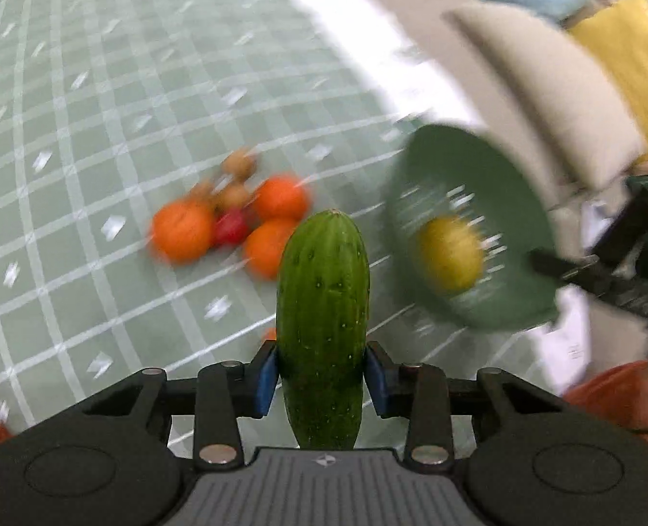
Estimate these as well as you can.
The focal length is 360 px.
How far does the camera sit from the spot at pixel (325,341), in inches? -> 4.5 in or so.
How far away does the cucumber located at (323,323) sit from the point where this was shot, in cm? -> I'd estimate 11.1 cm.
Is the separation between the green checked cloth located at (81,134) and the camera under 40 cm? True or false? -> true
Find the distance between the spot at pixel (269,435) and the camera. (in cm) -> Estimated at 23.2 cm.
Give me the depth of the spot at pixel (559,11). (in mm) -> 623 mm.
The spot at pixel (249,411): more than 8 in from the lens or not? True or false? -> false
